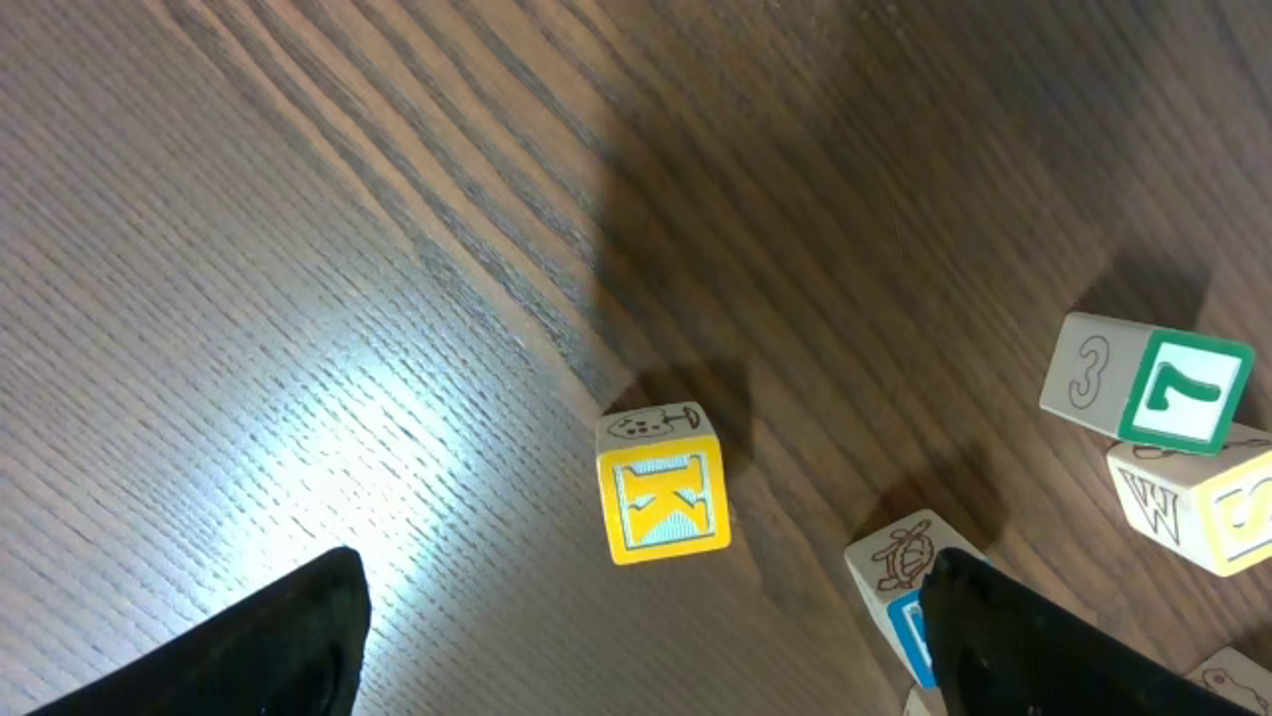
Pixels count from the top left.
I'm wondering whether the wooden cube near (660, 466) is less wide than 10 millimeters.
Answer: No.
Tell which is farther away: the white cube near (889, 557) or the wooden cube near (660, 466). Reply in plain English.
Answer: From the camera's viewpoint, the farther of the white cube near (889, 557) and the wooden cube near (660, 466) is the white cube.
